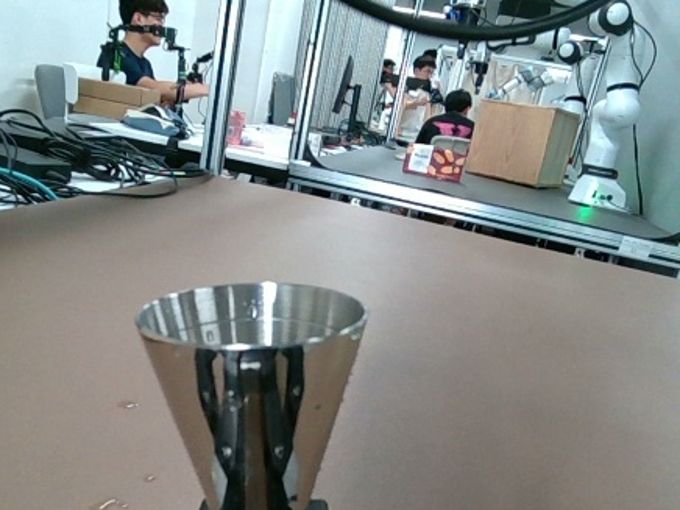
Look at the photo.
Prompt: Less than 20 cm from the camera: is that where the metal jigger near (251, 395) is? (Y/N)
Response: Y

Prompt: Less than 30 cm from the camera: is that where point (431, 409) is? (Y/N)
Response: N

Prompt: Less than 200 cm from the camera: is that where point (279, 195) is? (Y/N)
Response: Y

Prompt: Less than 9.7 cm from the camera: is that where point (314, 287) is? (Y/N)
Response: N

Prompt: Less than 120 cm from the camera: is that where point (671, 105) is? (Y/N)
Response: N

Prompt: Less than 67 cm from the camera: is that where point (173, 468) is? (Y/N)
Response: Y

